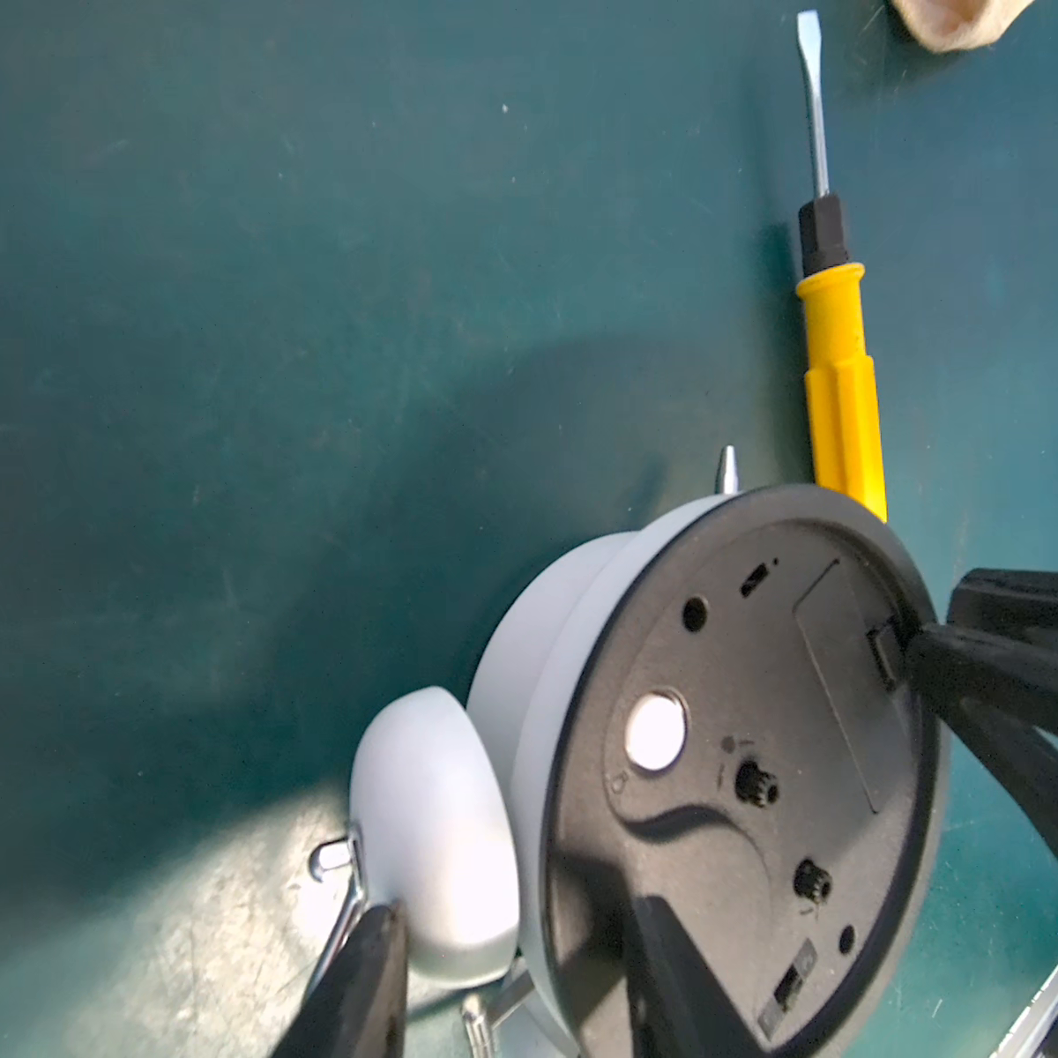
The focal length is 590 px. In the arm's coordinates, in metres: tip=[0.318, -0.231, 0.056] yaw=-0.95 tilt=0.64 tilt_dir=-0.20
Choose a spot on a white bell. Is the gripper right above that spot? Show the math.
White bell: pixel (436, 823)
Going straight down, the gripper lands at: (521, 903)
Error right in the image ≈ -0.012 m
Error up in the image ≈ 0.014 m
Image right, in the arm's axes = (cos(yaw), sin(yaw)) = (cos(-0.95), sin(-0.95)) = (0.582, -0.813)
Image up, in the arm's axes = (-sin(yaw), cos(yaw)) = (0.813, 0.582)
Move = error right · image right + error up · image up = -0.012 · (0.582, -0.813) + 0.014 · (0.813, 0.582) = (0.004, 0.018) m
Goal = tip + move = (0.318, -0.231) + (0.004, 0.018) = (0.322, -0.213) m
Distance to move = √(0.004² + 0.018²) = 0.018 m
Lined up (within 0.02 m)? 0.018 < 0.02, so yes
